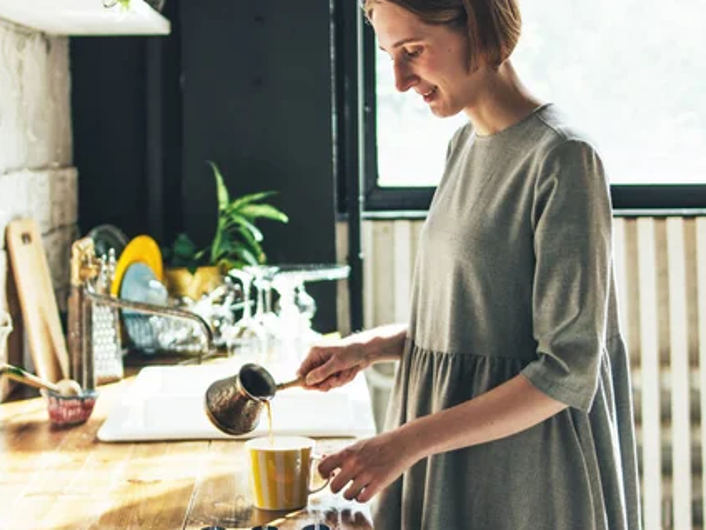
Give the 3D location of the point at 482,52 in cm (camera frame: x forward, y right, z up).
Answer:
(150, 17, 27)

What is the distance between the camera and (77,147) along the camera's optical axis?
2.80 meters

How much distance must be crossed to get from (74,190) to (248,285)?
1.94 feet

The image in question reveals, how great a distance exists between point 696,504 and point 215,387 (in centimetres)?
191

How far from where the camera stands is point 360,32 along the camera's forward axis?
298cm

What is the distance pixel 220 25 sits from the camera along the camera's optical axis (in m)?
2.73

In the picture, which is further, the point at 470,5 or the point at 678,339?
the point at 678,339

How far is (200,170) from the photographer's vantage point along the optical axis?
275cm

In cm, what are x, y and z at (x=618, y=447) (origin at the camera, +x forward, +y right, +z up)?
(158, 36, -25)

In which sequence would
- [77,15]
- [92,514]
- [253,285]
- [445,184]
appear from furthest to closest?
[253,285] > [77,15] > [445,184] > [92,514]

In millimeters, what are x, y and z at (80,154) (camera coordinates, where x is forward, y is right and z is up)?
(2805, -660, 269)

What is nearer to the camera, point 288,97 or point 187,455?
point 187,455

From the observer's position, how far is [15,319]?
2.21 metres

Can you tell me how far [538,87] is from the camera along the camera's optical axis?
10.1 feet

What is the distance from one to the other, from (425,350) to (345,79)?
4.69ft

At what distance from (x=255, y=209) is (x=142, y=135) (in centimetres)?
40

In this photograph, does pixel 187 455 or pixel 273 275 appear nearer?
pixel 187 455

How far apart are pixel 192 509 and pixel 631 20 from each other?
2.12m

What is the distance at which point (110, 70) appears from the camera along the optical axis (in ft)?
9.15

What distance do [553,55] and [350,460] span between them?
1.95 metres

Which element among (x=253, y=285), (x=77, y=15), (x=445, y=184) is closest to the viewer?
(x=445, y=184)

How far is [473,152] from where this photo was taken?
5.31 feet

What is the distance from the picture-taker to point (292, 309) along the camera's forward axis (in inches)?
92.9
